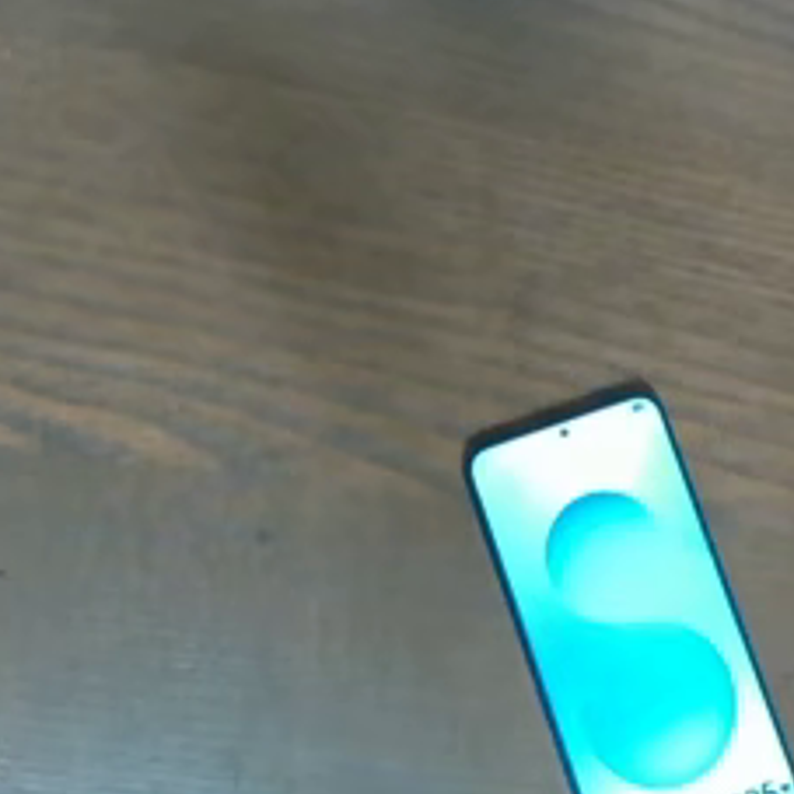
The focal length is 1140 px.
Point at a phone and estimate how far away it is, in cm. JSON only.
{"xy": [578, 484], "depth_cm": 39.8}
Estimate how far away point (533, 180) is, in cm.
43.1
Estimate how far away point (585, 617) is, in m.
0.39
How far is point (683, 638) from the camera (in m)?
0.39
